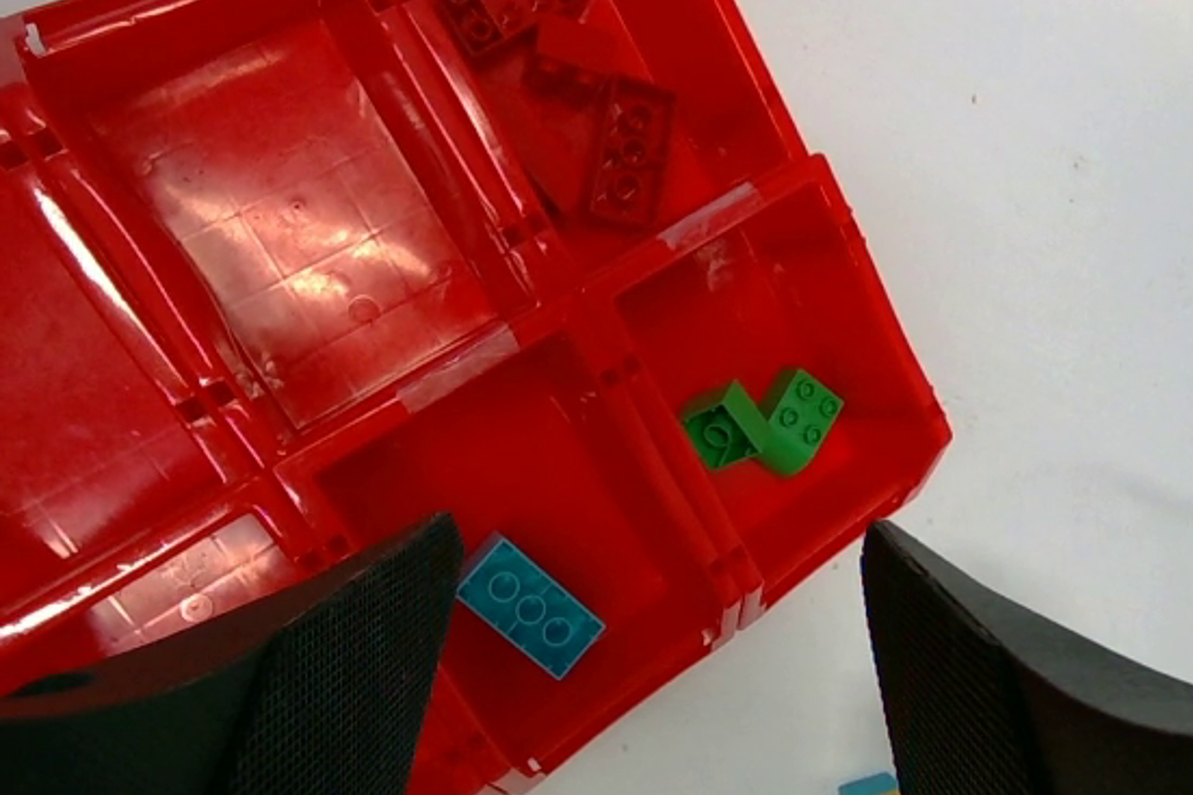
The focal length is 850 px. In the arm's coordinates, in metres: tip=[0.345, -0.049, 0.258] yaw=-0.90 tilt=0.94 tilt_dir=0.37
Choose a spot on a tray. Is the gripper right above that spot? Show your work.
Tray: at (239, 141)
Where the gripper would land: (474, 463)
Gap right in the picture ~ -0.095 m
Gap up in the picture ~ 0.129 m
Picture right, in the arm's axes = (cos(yaw), sin(yaw)) = (cos(-0.90), sin(-0.90)) = (0.622, -0.783)
Picture up, in the arm's axes = (-sin(yaw), cos(yaw)) = (0.783, 0.622)
Move = gap right * picture right + gap up * picture up = -0.095 * (0.622, -0.783) + 0.129 * (0.783, 0.622) = (0.042, 0.155) m
New position = tip + move = (0.345, -0.049) + (0.042, 0.155) = (0.387, 0.106) m
Length of the move = sqrt(0.042**2 + 0.155**2) = 0.161 m
Lined up (within 0.02 m)? 0.161 >= 0.02, so no
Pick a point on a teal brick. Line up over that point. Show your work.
Teal brick: at (531, 607)
Where the gripper would land: (474, 463)
Gap right in the picture ~ 0.022 m
Gap up in the picture ~ -0.062 m
Picture right, in the arm's axes = (cos(yaw), sin(yaw)) = (cos(-0.90), sin(-0.90)) = (0.622, -0.783)
Picture up, in the arm's axes = (-sin(yaw), cos(yaw)) = (0.783, 0.622)
Move = gap right * picture right + gap up * picture up = 0.022 * (0.622, -0.783) + (-0.062) * (0.783, 0.622) = (-0.035, -0.056) m
New position = tip + move = (0.345, -0.049) + (-0.035, -0.056) = (0.310, -0.105) m
Length of the move = sqrt((-0.035)**2 + (-0.056)**2) = 0.066 m
Lined up to begin with (within 0.02 m)? 0.066 >= 0.02, so no
